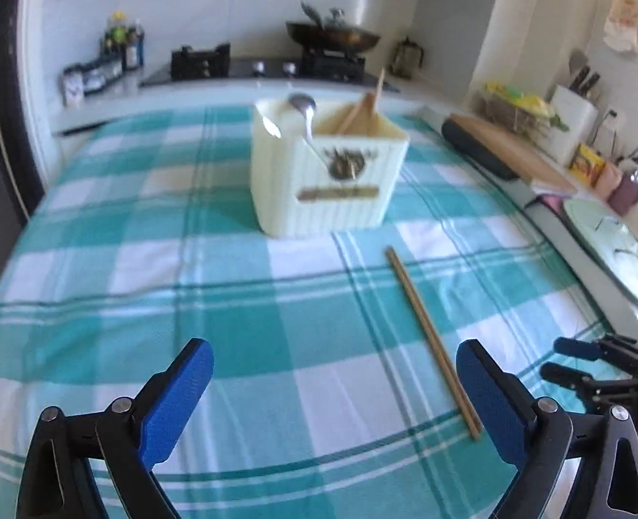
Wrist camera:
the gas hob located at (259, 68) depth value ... 0.670 meters
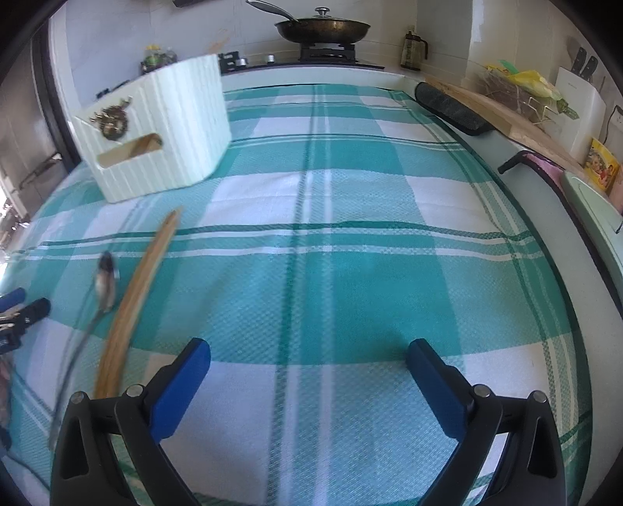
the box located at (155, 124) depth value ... 0.148 meters
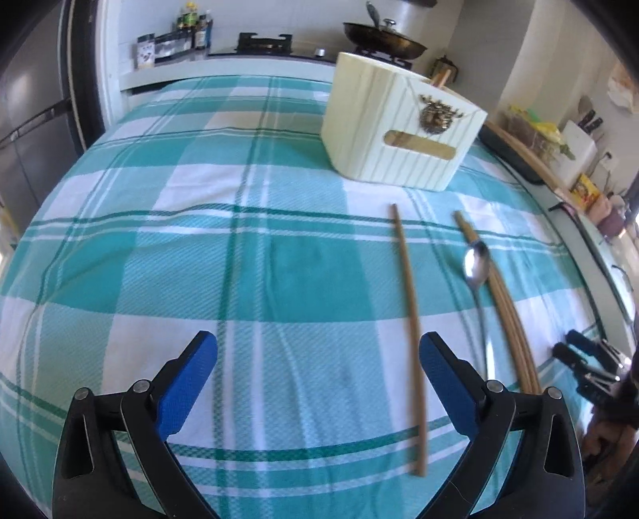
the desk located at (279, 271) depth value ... 0.166 meters
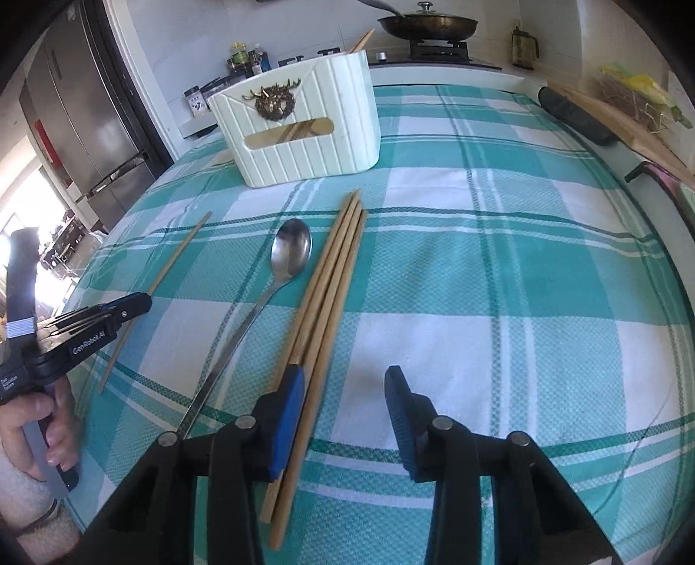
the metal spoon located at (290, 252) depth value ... 0.177 meters
